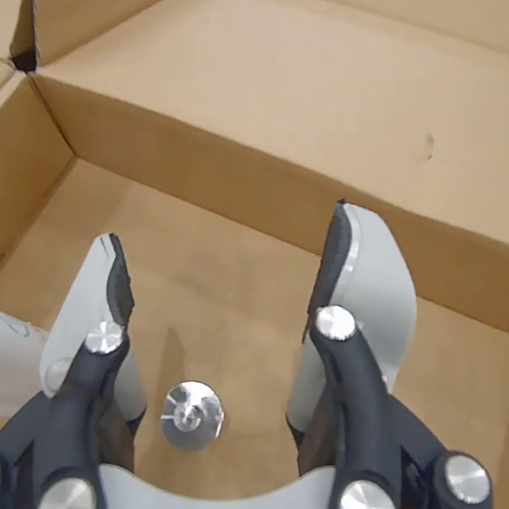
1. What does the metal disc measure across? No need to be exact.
2 cm
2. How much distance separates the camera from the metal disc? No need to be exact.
15 cm
